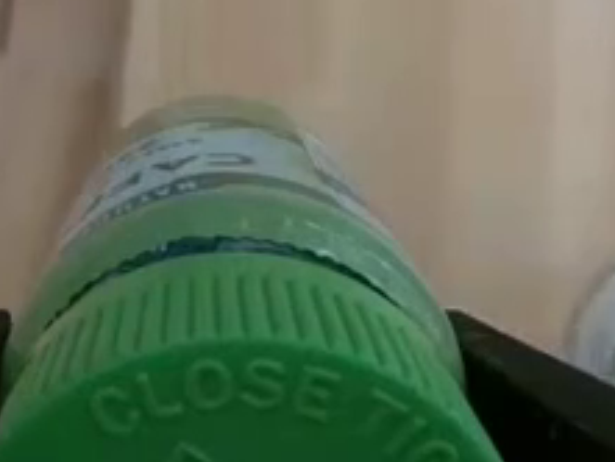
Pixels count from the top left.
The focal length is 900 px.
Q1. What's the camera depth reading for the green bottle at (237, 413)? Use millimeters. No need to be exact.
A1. 63

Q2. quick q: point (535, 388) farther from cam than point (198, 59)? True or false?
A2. False.

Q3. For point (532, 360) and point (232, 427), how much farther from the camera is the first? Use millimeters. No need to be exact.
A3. 33

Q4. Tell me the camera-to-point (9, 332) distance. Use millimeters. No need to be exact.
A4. 93

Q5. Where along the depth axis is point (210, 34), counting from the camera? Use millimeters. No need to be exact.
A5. 201

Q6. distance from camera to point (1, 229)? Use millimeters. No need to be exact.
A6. 219

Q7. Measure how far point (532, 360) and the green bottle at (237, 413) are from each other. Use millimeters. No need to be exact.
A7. 42

